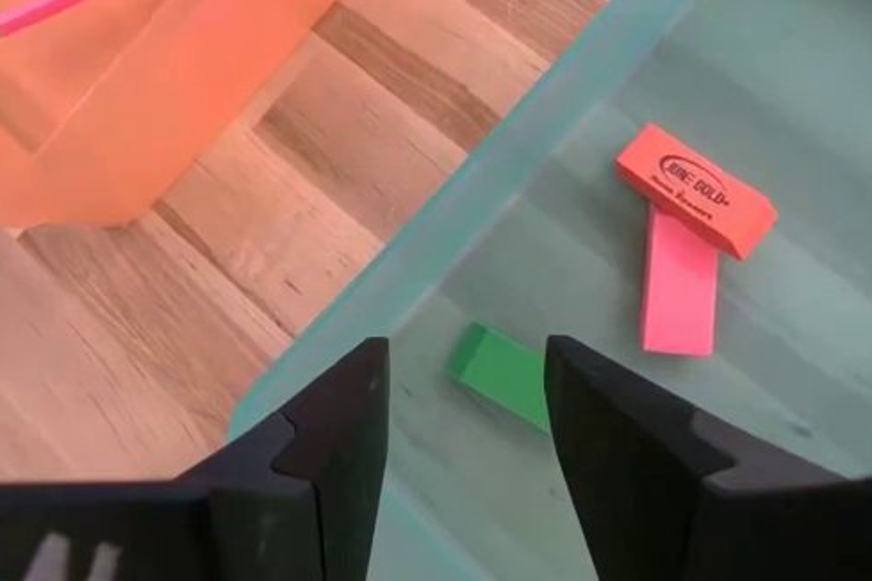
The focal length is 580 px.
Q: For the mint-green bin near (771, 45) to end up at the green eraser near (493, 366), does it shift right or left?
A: Left.
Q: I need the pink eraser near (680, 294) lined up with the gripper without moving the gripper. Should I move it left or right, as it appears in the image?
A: Left.
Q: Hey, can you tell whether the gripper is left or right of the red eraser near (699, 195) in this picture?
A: Left.
